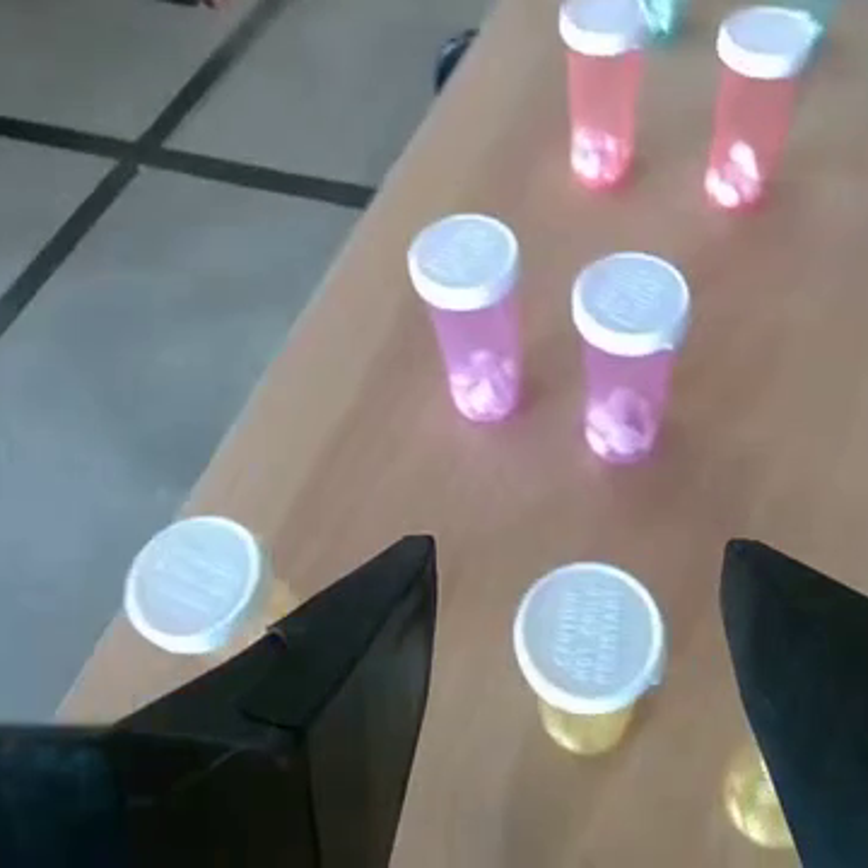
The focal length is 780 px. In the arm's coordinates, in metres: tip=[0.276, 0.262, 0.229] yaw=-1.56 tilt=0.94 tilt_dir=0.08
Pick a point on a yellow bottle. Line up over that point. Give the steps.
Yellow bottle: pixel (589, 657)
Where the gripper would land: (599, 651)
Offset right in the image ≈ -0.002 m
Offset up in the image ≈ -0.001 m
Image right, in the arm's axes = (cos(yaw), sin(yaw)) = (cos(-1.56), sin(-1.56)) = (0.011, -1.000)
Image up, in the arm's axes = (-sin(yaw), cos(yaw)) = (1.000, 0.011)
Move = offset right · image right + offset up · image up = -0.002 · (0.011, -1.000) + (-0.001) · (1.000, 0.011) = (-0.001, 0.002) m
New position = tip + move = (0.276, 0.262) + (-0.001, 0.002) = (0.275, 0.264) m
Distance to move = √((-0.001)² + 0.002²) = 0.002 m
Lined up before moving (within 0.02 m)? 0.002 < 0.02, so yes
